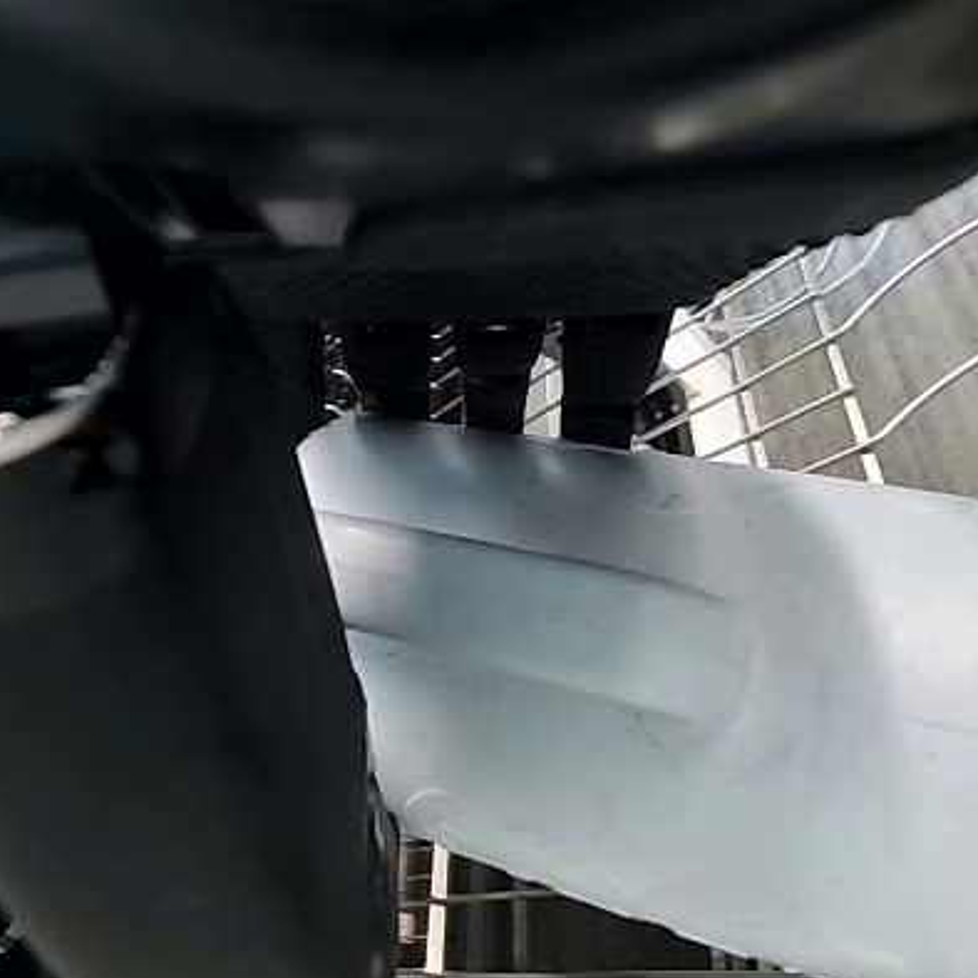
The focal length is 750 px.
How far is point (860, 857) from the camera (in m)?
0.090
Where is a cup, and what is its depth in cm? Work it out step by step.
Location: (703, 688)
Endpoints: (635, 917), (702, 463)
Size in the image = sqrt((702 - 635)^2 + (917 - 463)^2) = 459 px
Actual size: about 6.5 cm
Depth = focal length * actual size / size in the image = 750 * 6.5 / 459 = 10.6 cm
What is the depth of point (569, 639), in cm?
10.6
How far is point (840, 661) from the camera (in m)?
0.100
